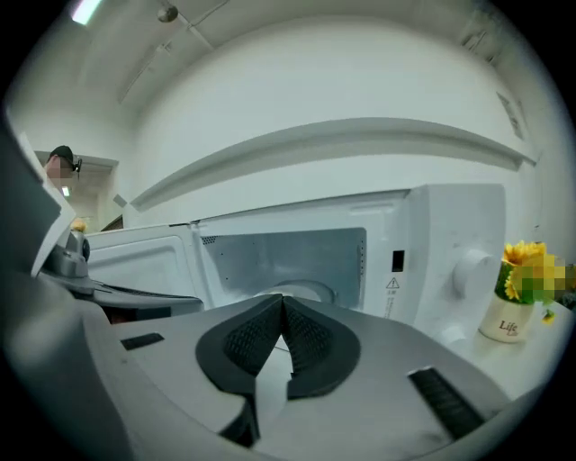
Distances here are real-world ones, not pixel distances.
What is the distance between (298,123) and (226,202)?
0.695 metres

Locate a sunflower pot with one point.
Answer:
(517, 292)

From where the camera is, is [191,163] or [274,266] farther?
[191,163]

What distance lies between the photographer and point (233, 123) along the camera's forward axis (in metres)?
0.724

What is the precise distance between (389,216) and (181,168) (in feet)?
4.323

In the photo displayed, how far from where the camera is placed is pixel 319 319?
0.070m

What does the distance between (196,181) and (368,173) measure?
1.274 metres

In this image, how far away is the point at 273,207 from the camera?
6.38 inches

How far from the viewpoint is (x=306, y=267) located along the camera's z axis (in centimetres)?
43.8

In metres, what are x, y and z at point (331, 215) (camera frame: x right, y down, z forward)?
(0.046, -0.014, 0.135)

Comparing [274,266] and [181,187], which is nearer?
[274,266]

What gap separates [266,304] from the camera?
90mm

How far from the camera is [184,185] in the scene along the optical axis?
40.53 inches

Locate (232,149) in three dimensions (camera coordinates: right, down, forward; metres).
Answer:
(-0.354, -0.521, 0.775)

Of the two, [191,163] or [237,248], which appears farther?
[191,163]

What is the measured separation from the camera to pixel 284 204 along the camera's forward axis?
0.155 meters

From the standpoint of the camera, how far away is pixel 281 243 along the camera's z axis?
467mm

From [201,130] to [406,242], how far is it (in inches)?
50.58
